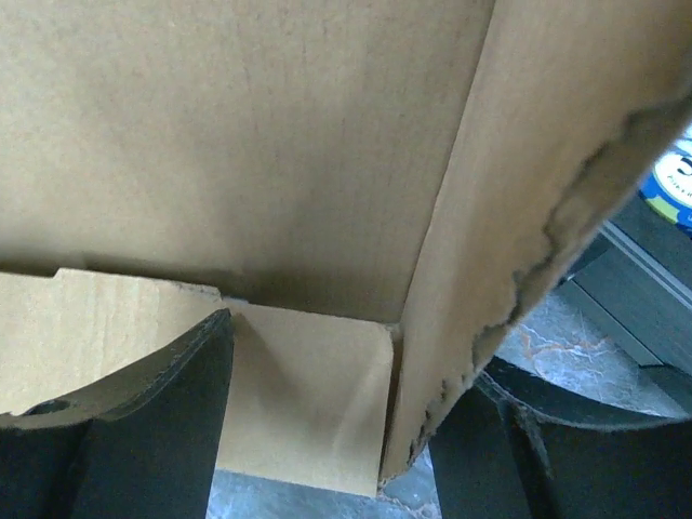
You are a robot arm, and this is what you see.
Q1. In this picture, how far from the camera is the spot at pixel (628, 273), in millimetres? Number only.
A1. 137

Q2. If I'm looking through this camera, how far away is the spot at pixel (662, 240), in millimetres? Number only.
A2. 134

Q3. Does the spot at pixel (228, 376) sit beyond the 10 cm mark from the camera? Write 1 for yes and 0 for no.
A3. 1

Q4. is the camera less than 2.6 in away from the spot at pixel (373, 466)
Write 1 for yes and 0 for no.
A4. 0

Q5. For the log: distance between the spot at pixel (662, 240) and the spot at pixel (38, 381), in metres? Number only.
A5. 0.197

